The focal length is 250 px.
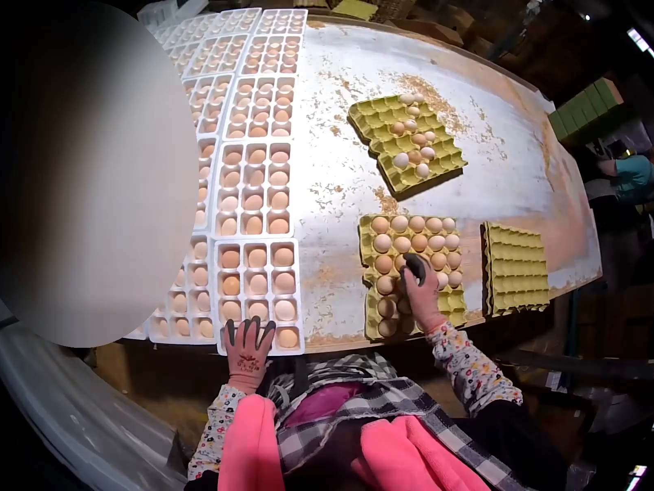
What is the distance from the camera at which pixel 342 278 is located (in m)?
0.592

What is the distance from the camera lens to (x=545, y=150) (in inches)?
33.56

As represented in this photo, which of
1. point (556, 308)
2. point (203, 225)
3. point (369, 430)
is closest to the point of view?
point (369, 430)

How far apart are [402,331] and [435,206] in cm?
35.9

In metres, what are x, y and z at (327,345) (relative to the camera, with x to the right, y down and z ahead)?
(-0.001, 0.235, 0.561)

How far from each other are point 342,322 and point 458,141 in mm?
697

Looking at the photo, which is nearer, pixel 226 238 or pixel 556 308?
pixel 226 238

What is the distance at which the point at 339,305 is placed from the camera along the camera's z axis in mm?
583

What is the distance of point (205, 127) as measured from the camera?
580mm

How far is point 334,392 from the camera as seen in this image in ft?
0.853

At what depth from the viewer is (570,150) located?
38.16 inches

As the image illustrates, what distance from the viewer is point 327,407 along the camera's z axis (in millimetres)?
253

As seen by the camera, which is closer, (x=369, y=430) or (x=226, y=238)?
(x=369, y=430)

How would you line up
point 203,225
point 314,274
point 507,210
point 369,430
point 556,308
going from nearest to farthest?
point 369,430, point 203,225, point 314,274, point 507,210, point 556,308

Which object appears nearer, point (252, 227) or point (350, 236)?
point (252, 227)

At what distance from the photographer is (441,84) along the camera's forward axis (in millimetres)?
775

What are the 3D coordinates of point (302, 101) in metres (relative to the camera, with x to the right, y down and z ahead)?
(-0.084, -0.434, 0.667)

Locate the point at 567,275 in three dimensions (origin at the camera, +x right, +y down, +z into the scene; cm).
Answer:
(113.6, 15.0, 77.2)

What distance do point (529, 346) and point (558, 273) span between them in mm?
1107

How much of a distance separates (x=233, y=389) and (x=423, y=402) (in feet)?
1.135

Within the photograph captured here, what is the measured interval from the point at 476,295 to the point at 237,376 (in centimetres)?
66.3

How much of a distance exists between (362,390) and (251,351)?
239 mm

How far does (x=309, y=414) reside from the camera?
25.2cm
